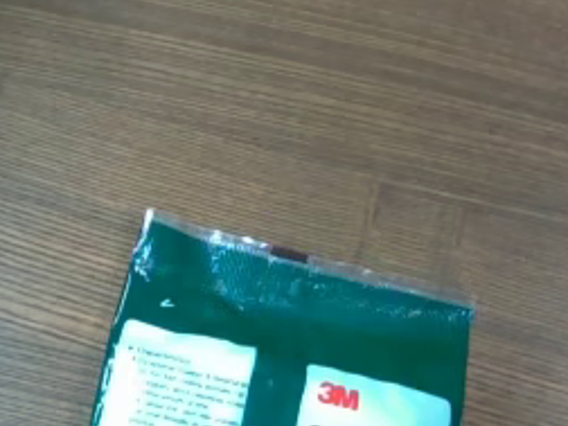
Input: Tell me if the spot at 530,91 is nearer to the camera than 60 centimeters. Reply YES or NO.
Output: YES
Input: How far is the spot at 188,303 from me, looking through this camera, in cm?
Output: 28.4 centimeters
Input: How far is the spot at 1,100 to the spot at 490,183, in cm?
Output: 21.1 centimeters
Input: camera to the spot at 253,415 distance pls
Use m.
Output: 0.273 meters
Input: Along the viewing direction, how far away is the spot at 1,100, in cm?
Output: 29.3 centimeters
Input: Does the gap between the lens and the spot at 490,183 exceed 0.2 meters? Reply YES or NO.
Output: YES
